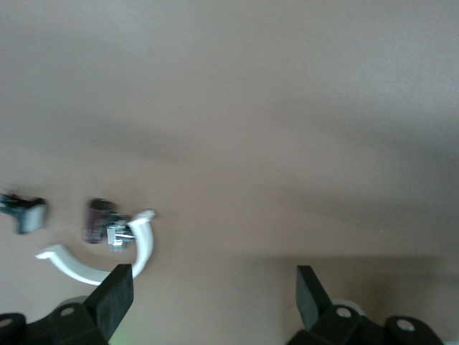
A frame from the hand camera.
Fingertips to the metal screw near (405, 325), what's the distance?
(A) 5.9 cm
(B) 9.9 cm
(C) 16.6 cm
(B) 9.9 cm
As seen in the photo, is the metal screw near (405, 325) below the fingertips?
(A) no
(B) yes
(B) yes
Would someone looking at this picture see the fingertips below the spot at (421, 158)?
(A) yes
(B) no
(A) yes
